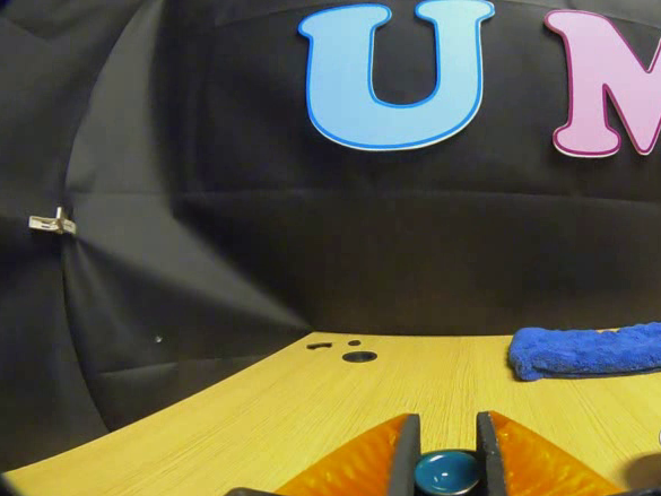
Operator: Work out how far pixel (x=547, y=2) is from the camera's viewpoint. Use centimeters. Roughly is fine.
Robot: about 41 cm
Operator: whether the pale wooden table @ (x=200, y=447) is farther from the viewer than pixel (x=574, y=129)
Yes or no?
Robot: no
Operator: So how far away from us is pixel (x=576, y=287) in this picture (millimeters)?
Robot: about 481 mm
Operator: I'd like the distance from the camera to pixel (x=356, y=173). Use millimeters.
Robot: about 562 mm
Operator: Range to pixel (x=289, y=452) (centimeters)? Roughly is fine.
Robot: about 26 cm
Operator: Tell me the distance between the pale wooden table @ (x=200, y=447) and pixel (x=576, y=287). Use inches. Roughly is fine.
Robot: about 23 in
